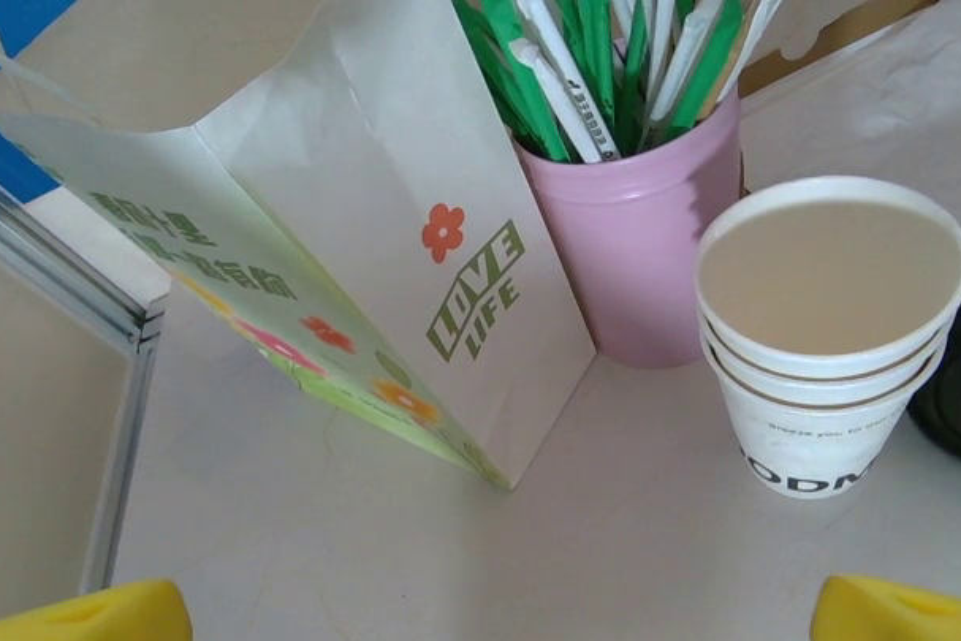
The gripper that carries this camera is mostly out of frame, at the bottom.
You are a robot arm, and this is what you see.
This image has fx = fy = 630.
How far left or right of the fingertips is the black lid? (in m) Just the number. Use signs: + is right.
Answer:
0.23
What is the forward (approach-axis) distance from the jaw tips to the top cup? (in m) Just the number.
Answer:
0.15
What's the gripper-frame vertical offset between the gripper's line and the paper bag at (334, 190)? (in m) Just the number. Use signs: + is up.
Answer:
0.04
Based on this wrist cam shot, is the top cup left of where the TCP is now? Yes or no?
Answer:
no
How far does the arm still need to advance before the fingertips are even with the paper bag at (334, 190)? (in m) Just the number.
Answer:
0.15
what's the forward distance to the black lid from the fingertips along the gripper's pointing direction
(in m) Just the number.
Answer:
0.20
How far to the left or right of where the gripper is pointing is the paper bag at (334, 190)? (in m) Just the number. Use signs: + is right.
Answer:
-0.06
